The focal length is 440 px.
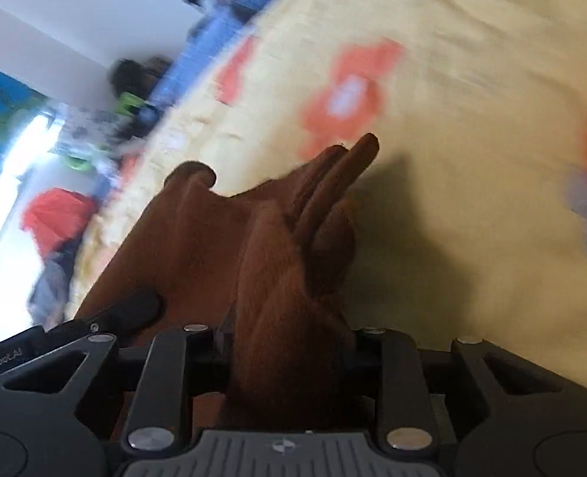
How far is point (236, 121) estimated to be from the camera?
0.447 meters

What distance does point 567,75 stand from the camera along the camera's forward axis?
134 mm

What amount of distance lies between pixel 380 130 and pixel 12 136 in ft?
8.968

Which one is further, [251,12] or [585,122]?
[251,12]

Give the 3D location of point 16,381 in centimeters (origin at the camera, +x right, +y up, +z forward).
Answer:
(-5.1, -2.8, 6.7)

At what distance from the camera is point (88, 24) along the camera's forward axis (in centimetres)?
251.6

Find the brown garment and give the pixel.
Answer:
(281, 249)

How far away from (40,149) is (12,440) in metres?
2.798

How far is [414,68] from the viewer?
221 millimetres

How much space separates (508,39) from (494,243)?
99 mm

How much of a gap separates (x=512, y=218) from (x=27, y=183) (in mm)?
2671

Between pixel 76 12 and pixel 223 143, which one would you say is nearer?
pixel 223 143

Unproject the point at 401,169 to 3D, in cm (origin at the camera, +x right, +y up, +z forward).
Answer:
(5.1, 3.2, 19.9)

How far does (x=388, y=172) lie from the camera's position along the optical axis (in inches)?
8.13

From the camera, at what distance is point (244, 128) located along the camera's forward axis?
41.4cm

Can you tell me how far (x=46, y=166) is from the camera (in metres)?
2.321

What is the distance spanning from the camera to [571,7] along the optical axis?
0.138m

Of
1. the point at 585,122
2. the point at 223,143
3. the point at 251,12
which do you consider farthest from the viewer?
the point at 251,12
